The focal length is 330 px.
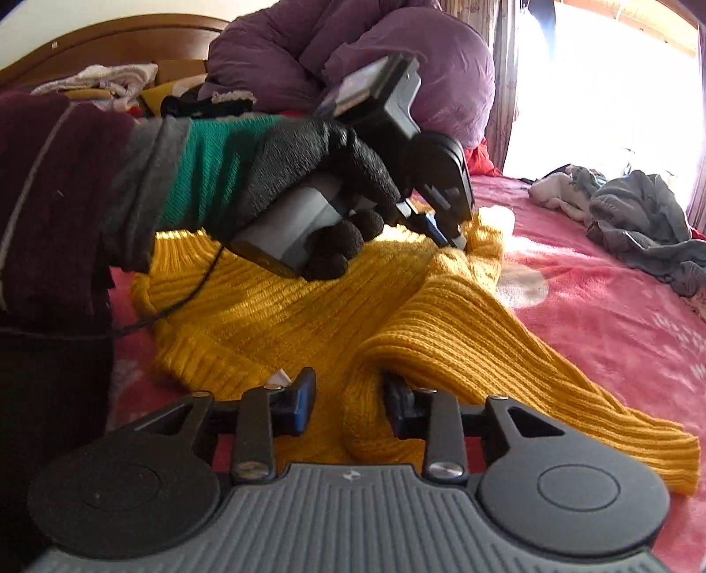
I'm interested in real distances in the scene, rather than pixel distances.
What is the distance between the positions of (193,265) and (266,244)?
0.114m

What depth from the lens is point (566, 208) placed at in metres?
0.601

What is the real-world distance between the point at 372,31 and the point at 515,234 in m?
0.607

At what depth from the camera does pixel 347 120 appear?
19.3 cm

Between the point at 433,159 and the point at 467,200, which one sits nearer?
the point at 433,159

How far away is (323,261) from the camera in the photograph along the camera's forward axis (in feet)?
0.616

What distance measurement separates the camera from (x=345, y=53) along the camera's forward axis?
622mm

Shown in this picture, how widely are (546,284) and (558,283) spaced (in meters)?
0.018

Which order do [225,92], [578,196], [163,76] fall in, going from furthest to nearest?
[163,76] → [225,92] → [578,196]

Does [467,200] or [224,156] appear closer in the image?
[224,156]

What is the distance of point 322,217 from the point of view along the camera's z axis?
183 millimetres

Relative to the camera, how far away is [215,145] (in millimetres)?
147

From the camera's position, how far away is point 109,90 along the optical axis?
15.87 inches

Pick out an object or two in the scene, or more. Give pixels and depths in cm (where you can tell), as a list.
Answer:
- curved wooden headboard [115, 42]
- curtain [503, 83]: 166.5 cm
- window [618, 88]

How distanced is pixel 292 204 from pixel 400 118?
0.097m

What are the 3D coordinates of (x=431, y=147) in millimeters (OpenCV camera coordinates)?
(57, -102, 202)

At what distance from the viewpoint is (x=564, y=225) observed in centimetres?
52.3

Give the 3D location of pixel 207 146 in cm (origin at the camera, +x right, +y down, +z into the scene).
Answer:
(-7.2, -7.7, 14.3)
